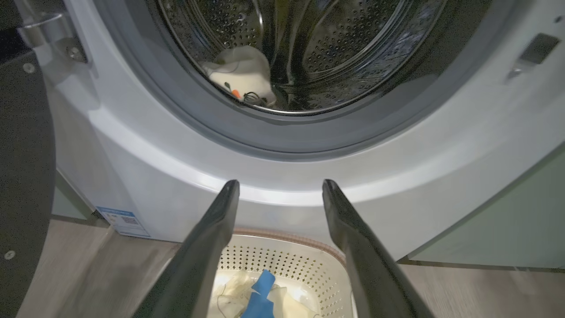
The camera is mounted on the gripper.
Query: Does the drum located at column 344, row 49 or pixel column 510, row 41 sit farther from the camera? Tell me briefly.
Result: That would be the drum located at column 344, row 49.
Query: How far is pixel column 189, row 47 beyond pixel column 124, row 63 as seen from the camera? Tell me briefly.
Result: I'd say 75 mm.
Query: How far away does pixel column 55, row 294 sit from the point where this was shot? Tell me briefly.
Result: Roughly 390 mm.
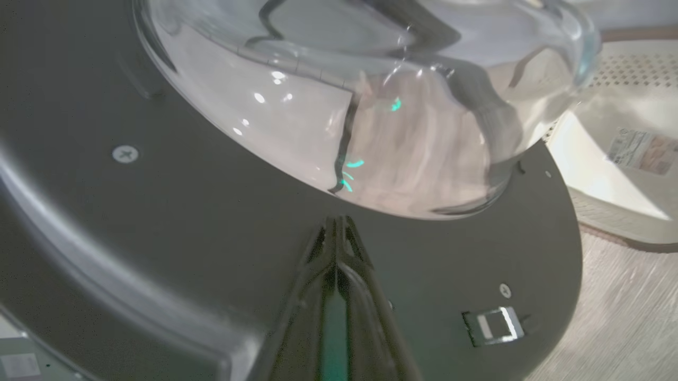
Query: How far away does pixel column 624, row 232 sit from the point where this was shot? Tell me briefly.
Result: Roughly 377 mm.
